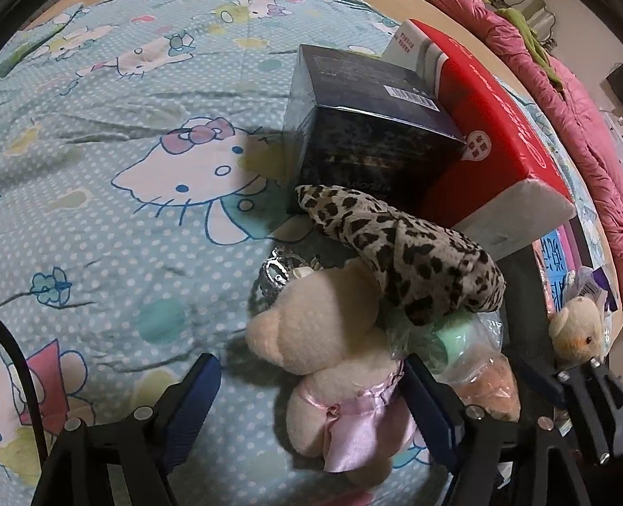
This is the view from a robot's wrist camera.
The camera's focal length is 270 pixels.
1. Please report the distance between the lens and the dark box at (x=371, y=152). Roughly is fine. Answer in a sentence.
The dark box at (x=371, y=152) appears at a camera distance of 111 millimetres.
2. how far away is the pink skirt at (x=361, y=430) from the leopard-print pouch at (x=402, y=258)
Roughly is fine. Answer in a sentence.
In the real scene, the leopard-print pouch at (x=402, y=258) and the pink skirt at (x=361, y=430) are separated by 63 millimetres, point to point.
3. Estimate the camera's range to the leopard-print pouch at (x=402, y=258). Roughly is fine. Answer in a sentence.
The leopard-print pouch at (x=402, y=258) has a depth from the camera of 75 millimetres.
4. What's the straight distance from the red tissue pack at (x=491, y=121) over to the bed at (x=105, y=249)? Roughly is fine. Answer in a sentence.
As the crow flies, the red tissue pack at (x=491, y=121) to the bed at (x=105, y=249) is 189 millimetres.
